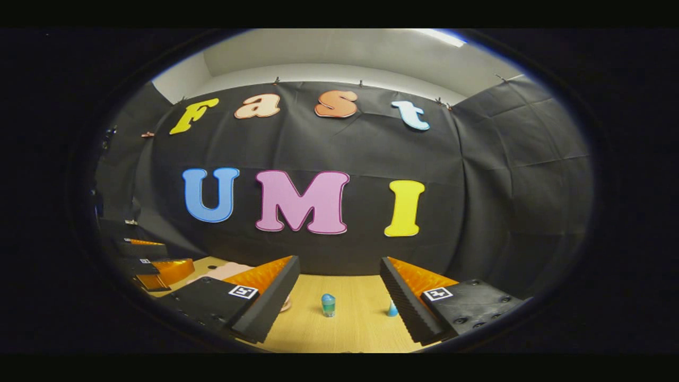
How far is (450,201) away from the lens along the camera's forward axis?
0.707 meters

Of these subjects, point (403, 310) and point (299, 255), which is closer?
point (403, 310)

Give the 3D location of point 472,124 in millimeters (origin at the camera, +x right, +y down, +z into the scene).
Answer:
(781, -475, 660)

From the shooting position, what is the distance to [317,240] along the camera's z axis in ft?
2.165

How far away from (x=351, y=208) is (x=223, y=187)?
1.893 ft

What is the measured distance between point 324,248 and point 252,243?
32.2 centimetres

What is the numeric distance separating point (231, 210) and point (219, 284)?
687mm

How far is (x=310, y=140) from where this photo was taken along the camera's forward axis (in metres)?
0.654

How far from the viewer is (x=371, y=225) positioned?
2.208 feet

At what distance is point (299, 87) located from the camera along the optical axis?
0.689m

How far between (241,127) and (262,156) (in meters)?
0.217

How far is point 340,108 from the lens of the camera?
2.284 ft

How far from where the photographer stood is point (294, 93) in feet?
2.245

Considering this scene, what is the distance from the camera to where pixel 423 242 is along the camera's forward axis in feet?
2.310

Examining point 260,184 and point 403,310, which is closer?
point 403,310

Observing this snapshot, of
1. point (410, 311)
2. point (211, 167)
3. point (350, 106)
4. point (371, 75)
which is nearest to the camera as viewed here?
point (410, 311)

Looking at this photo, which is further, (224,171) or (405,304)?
(224,171)

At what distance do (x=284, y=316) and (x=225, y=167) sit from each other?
715mm

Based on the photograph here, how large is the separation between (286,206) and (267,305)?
597 mm

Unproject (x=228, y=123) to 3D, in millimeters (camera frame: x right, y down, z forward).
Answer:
(-536, -394, 592)

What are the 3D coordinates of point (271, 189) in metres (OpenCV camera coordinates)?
(-0.278, -0.030, 0.629)

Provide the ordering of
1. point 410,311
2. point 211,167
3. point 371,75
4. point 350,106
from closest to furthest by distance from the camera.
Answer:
point 410,311 < point 211,167 < point 350,106 < point 371,75

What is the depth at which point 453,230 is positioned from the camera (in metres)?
0.715
